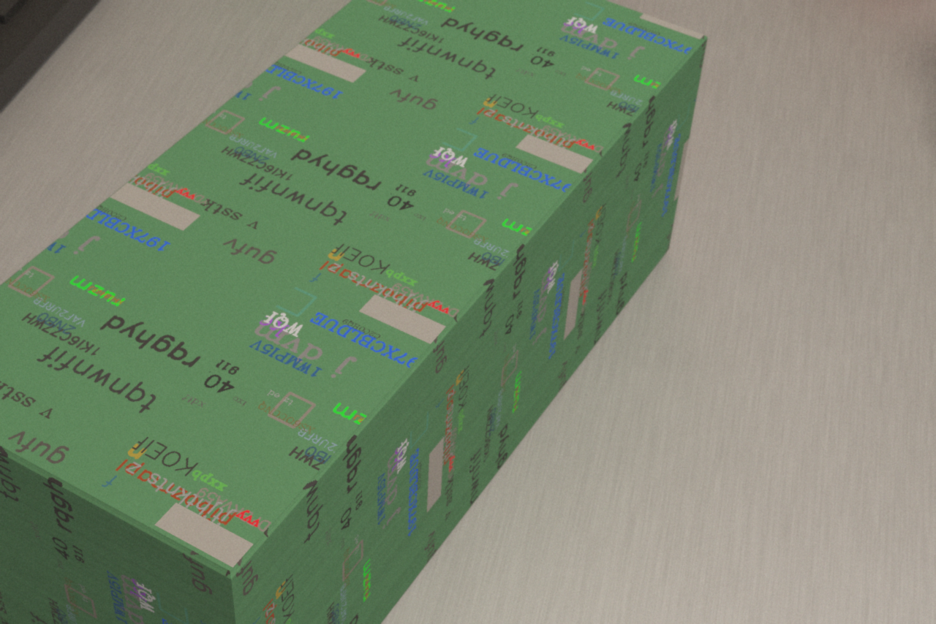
distance camera the spot at pixel (104, 231)
Report lengths in cm. Number only.
30.3
How far off is the spot at pixel (10, 71) from whoever took this picture, in cm? Number only.
43.8
Depth estimate for the spot at pixel (275, 159), please. Report lengths in cm. Number only.
32.1
How far does the spot at pixel (371, 232) sit from the spot at pixel (10, 71), in cm? Number only.
18.1
